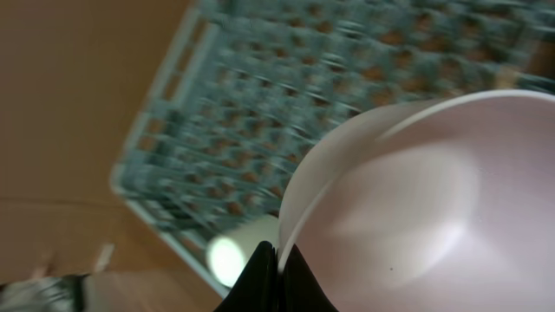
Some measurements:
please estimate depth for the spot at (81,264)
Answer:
552mm
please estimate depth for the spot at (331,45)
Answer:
408mm
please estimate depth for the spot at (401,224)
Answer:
139mm
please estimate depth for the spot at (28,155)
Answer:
428mm
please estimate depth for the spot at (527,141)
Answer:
106mm
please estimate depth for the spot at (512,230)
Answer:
127mm
